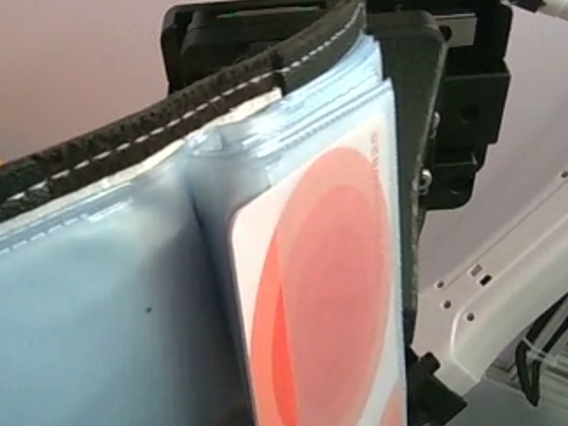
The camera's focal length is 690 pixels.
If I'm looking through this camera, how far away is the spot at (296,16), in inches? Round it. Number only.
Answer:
7
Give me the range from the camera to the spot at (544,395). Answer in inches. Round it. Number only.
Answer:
32
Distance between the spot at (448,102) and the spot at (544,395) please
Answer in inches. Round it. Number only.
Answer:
27
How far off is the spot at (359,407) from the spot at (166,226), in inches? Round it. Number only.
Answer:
2
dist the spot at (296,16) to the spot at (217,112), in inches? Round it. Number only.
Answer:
4
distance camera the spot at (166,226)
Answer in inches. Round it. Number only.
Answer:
3
